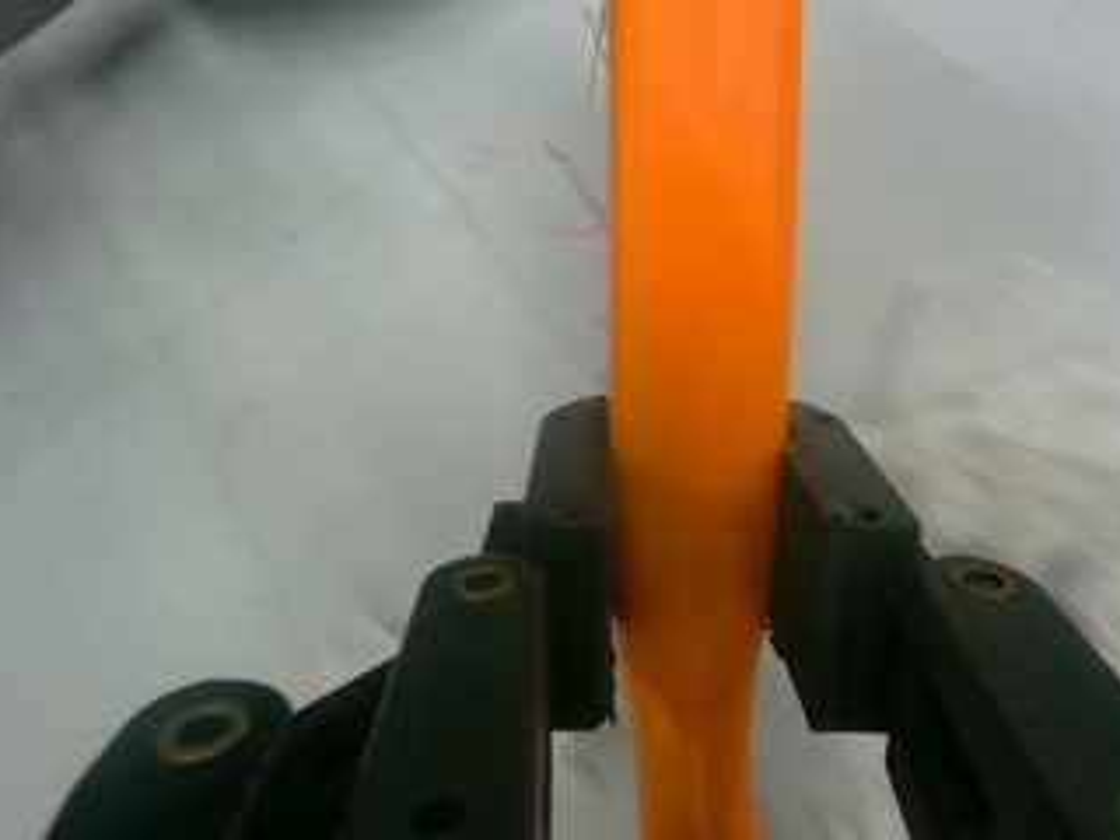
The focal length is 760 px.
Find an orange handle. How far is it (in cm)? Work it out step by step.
Pixel: (701, 264)
Edge pixels: (610, 420), (785, 420)
Span in the image = 785 - 610 = 175 px
Physical span ≈ 2.1 cm
Distance from the camera = focal length * physical span / span in the image = 760 * 2.1 / 175 = 9.1 cm
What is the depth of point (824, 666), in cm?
7.8
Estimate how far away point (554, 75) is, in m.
0.212
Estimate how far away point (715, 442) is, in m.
0.089
